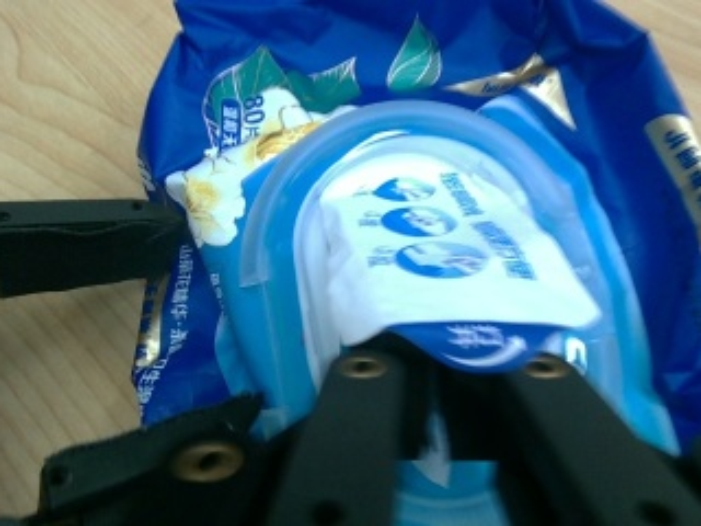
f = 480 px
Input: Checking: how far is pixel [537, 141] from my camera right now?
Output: roughly 0.12 meters
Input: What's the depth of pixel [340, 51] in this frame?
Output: roughly 0.13 meters
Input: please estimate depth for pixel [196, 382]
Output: roughly 0.10 meters
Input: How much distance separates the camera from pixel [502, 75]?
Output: roughly 0.13 meters
